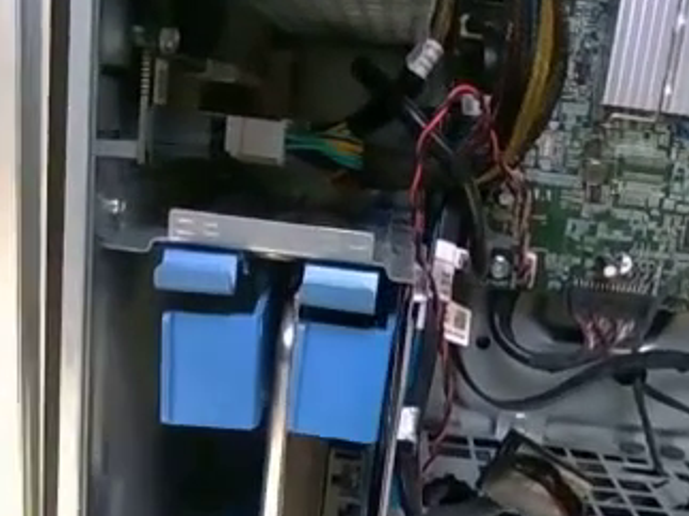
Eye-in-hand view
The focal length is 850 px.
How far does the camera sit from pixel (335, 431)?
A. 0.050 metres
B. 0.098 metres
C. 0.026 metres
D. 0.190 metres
D
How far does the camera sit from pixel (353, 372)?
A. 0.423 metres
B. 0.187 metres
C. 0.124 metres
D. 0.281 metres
B
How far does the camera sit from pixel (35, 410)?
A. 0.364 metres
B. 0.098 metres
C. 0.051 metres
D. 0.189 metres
A
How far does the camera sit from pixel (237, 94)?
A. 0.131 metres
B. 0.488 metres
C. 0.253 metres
C
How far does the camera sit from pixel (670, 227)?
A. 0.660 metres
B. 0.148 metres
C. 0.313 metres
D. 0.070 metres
C
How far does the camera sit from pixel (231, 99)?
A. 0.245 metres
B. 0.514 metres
A
